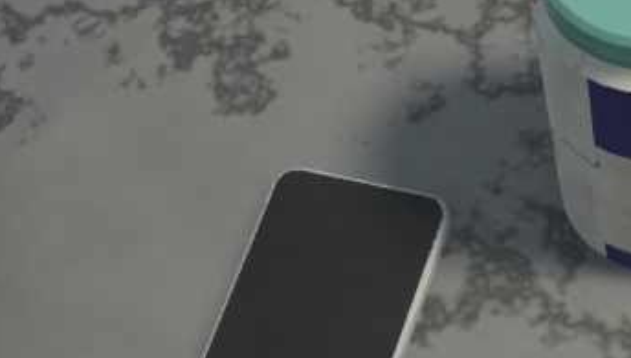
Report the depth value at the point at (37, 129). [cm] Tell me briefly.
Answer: Its depth is about 62.6 cm.
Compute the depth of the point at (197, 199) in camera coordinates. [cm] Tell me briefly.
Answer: It's about 58.9 cm away.
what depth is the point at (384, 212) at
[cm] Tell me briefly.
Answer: I'd say 55.6 cm.
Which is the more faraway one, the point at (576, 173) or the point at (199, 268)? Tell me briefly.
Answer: The point at (199, 268) lies farther out.
